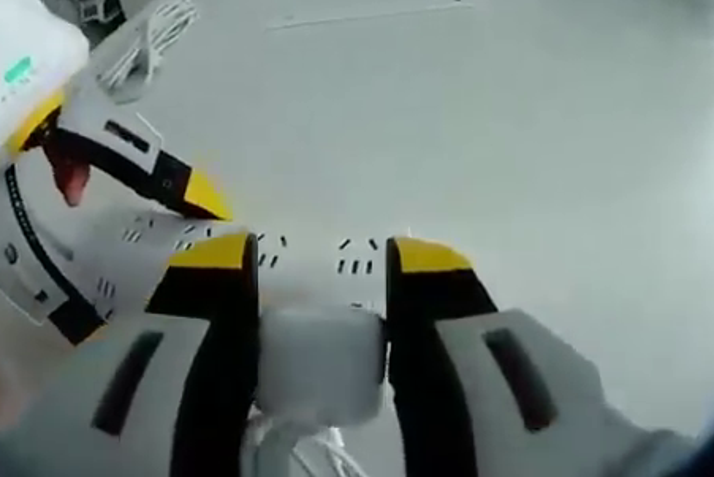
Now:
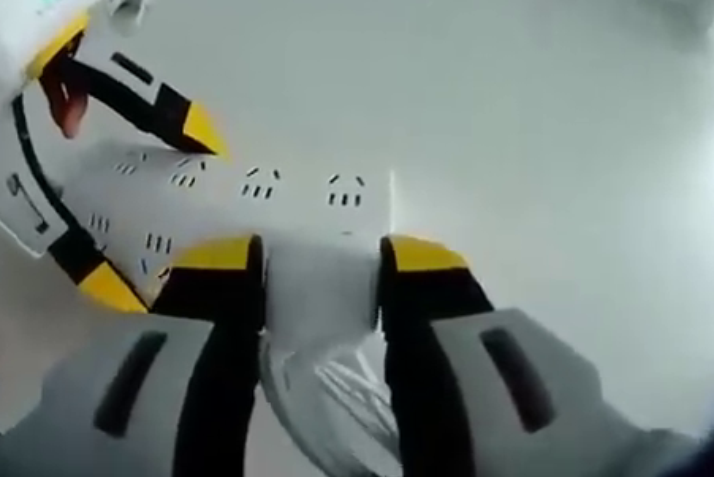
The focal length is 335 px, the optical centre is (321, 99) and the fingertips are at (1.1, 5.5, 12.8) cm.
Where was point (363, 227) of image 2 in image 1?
[374, 295]
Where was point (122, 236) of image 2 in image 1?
[126, 301]
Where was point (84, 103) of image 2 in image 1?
[86, 172]
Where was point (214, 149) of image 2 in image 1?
[220, 215]
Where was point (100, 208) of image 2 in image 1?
[107, 273]
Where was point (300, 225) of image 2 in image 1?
[305, 291]
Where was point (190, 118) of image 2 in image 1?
[192, 184]
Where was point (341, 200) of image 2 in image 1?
[351, 267]
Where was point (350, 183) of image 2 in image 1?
[362, 247]
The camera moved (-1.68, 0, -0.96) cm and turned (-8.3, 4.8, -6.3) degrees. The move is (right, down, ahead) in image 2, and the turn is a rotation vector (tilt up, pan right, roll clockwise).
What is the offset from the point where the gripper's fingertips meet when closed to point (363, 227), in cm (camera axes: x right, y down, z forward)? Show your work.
In image 1: (374, 295)
Lens distortion: significant, but it mostly cancels in the depth
Corrected for the turn = (374, 295) rotated by (8.3, -4.8, 6.3) degrees = (325, 236)
Parallax in x = 325 - 363 = -38 px
Pixels from centre = 325 - 321 = 4 px
Depth = (focal length · move right - pixels from centre · move ahead) / parallax = (335 · (-1.68) - 4 · (-0.96)) / (-38) = (-562.8 - (-3.84)) / (-38) = -558.96 / (-38) = 14.7 cm
Right of the camera ≈ 2.0 cm
Down from the camera ≈ 5.9 cm
From the fingertips = (right, down, depth) - fingertips = (2.0, 5.9, 14.7) - (1.1, 5.5, 12.8) = (0.9, 0.4, 1.9) cm
Between the fingers? no
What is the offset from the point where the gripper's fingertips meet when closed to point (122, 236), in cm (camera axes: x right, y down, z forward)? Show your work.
In image 1: (126, 301)
Lens distortion: too large to triangulate
Depth ≈ 15.5 cm
Right of the camera ≈ -11.3 cm
Down from the camera ≈ 7.8 cm
From the fingertips = (right, down, depth) - fingertips = (-11.3, 7.8, 15.5) - (1.1, 5.5, 12.8) = (-12.4, 2.3, 2.7) cm
Between the fingers? no
